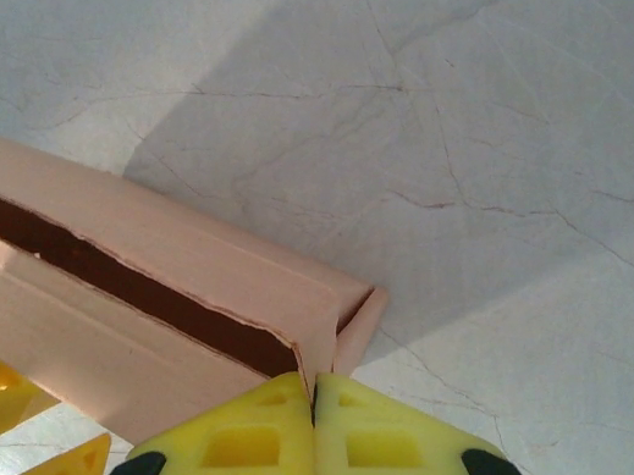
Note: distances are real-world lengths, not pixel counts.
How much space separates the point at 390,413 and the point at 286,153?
0.533ft

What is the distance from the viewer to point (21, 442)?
0.262m

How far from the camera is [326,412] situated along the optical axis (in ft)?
0.249

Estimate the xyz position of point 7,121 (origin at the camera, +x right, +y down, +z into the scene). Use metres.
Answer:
(-0.176, -0.066, 0.264)

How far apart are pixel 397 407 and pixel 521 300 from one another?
0.452ft

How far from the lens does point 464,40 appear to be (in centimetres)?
20.1

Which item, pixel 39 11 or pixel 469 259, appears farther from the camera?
pixel 39 11

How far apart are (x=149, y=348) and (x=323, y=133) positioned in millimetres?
133

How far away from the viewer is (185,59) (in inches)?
9.25

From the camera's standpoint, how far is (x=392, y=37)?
0.209m

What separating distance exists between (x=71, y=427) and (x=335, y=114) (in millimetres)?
213

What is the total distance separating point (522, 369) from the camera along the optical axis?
0.645 feet

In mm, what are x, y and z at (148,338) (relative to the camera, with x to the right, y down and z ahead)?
(-41, 25, 116)

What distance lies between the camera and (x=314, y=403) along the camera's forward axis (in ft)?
0.259

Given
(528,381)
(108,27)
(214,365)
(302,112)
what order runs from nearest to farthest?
(214,365)
(528,381)
(302,112)
(108,27)

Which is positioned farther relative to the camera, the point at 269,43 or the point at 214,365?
the point at 269,43

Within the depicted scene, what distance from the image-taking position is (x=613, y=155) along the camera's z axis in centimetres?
18.7

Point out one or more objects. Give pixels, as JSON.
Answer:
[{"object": "pink paper box", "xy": [164, 237]}]
